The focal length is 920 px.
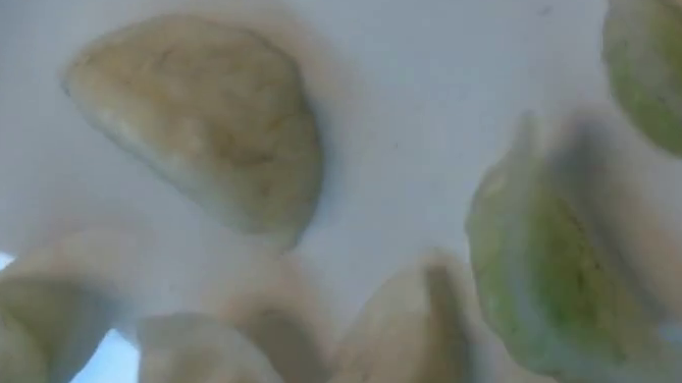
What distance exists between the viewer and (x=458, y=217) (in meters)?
0.18

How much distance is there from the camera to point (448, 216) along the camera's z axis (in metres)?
0.18

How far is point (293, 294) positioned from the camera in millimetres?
195

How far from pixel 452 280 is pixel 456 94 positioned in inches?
1.49

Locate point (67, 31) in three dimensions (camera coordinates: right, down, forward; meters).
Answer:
(-0.054, -0.032, 0.190)

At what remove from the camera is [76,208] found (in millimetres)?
203

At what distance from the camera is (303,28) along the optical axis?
0.18 m

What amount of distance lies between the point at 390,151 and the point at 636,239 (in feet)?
0.17

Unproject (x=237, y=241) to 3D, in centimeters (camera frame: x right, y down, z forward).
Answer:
(-2.2, 1.1, 19.5)

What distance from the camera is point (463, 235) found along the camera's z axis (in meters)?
0.18

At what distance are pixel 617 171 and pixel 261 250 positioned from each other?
0.07 m

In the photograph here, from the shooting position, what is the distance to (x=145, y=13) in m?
0.19

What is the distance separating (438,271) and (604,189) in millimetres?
36

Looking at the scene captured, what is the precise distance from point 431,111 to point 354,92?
1.6 cm

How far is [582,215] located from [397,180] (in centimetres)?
3.7

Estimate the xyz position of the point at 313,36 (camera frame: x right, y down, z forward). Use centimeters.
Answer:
(-0.5, -3.0, 17.9)

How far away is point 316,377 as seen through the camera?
0.647 feet

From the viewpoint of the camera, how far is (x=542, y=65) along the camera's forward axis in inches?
6.70
